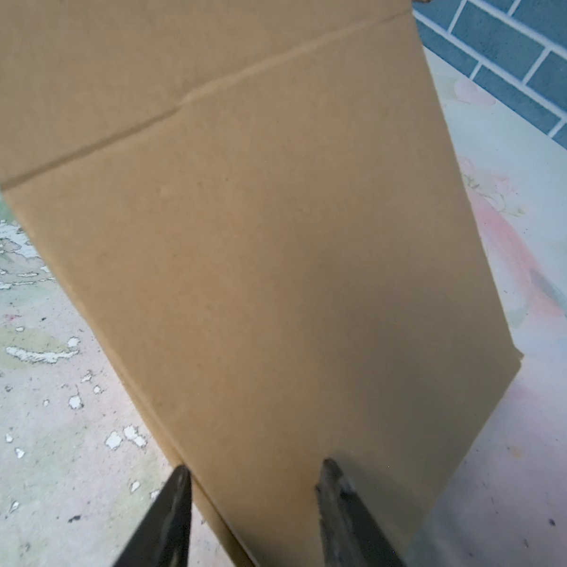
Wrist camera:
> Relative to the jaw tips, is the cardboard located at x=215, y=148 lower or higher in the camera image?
In the camera image, the cardboard located at x=215, y=148 appears higher than the jaw tips.
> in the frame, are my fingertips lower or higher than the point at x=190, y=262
The fingertips are lower in the frame.
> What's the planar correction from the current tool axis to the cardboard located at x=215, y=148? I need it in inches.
Move 0.4 in to the left and 3.2 in up.
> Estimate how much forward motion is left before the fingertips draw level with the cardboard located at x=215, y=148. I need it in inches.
Still 1.2 in.
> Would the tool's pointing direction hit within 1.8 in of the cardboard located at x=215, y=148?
No.
